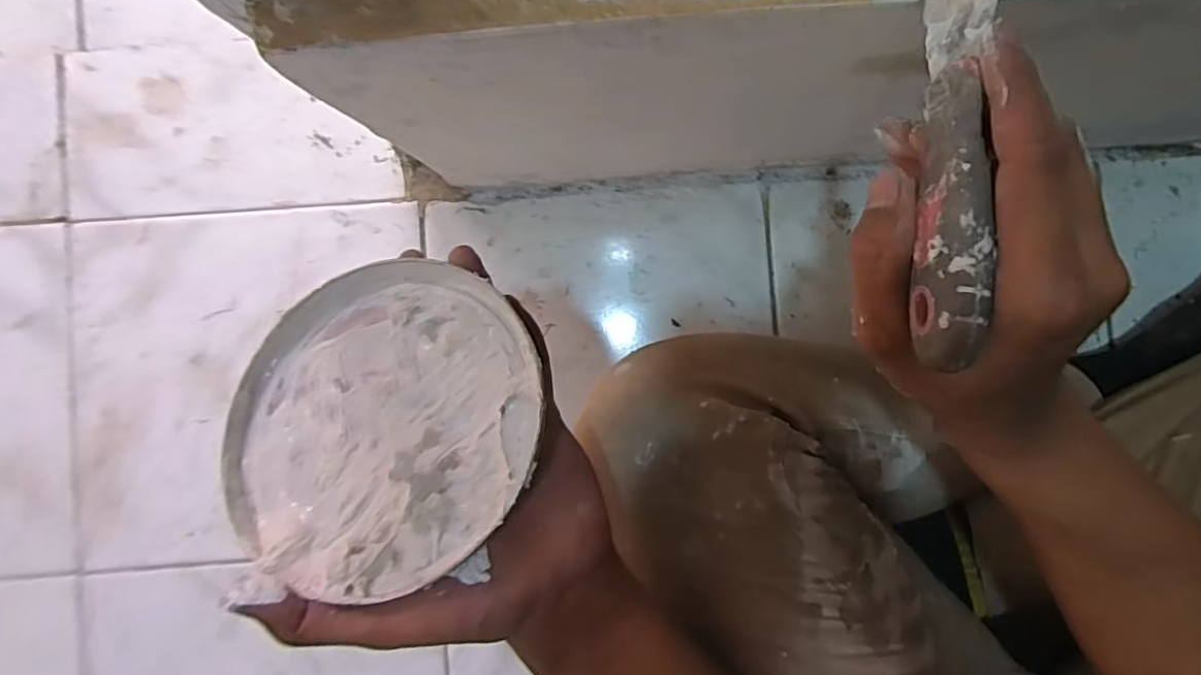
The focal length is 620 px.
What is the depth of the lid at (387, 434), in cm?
28.6
